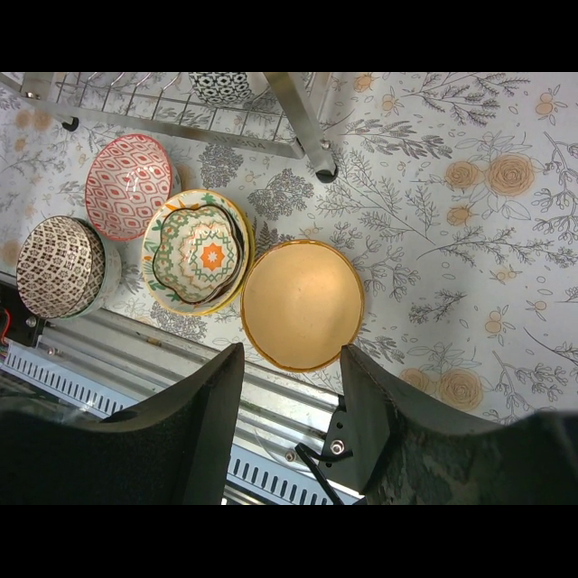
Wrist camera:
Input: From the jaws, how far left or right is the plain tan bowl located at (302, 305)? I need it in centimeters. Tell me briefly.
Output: 1.1 cm right, more or less.
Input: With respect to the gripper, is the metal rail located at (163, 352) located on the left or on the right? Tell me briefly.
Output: Left, judging by the image.
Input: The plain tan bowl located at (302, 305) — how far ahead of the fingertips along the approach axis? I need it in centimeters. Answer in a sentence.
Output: I'd say 13.9 cm.
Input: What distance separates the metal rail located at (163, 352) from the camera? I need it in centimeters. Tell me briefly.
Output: Looks like 42.0 cm.
